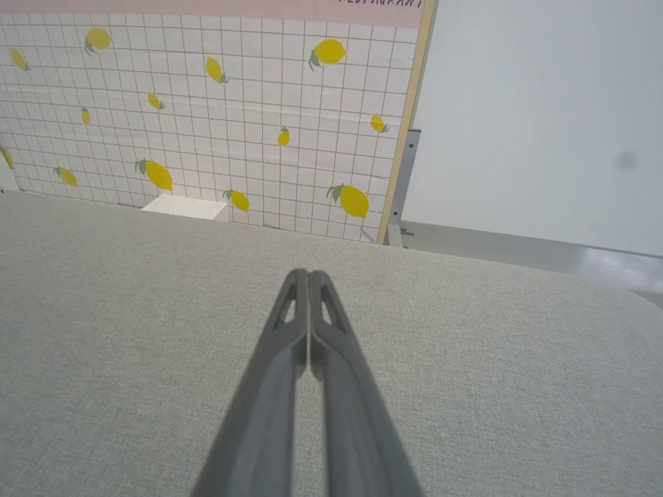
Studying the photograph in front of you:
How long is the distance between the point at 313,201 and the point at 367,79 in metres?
0.345

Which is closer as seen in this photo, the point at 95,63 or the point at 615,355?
the point at 615,355

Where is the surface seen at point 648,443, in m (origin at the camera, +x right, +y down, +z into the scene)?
(0.235, 0.144, 0.262)

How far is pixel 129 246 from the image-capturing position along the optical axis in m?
0.387

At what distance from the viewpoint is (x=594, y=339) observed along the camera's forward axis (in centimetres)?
35.6

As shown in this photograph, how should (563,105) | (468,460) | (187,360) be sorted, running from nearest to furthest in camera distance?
(468,460) < (187,360) < (563,105)

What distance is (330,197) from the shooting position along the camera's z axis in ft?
3.185

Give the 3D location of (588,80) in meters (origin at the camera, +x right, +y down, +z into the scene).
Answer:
(0.662, -0.434, 0.917)

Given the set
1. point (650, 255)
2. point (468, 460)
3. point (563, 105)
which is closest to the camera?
point (468, 460)

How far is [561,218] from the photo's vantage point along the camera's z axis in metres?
1.125

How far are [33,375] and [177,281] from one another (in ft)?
0.465

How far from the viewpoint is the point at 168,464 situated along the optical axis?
0.656ft

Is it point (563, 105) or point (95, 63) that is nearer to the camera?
point (95, 63)

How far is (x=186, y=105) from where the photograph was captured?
0.874 m

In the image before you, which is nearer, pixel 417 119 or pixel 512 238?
pixel 417 119

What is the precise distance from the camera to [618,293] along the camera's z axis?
1.488 ft

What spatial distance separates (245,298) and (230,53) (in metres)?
0.719

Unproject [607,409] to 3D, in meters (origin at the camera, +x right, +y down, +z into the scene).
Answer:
(0.218, 0.128, 0.283)

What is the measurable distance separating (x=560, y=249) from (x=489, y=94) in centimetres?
57.5

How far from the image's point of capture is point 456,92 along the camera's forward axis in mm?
964

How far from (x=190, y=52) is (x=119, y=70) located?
0.721 feet

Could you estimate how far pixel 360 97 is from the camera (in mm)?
823

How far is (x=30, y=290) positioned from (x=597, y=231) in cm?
140.8
